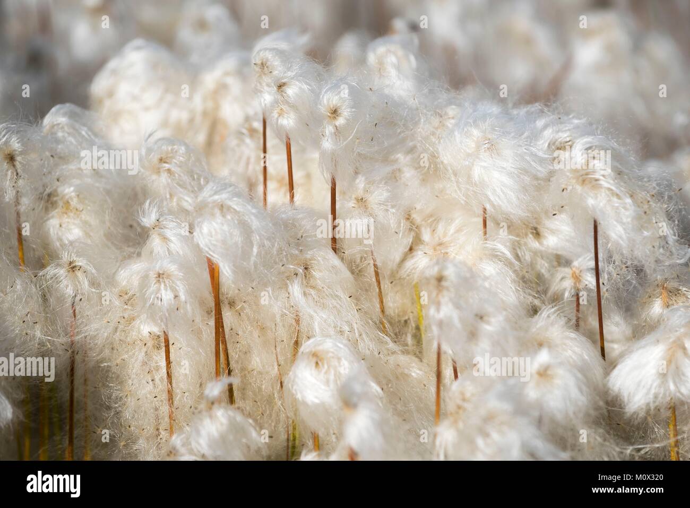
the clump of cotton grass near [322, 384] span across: 4 cm
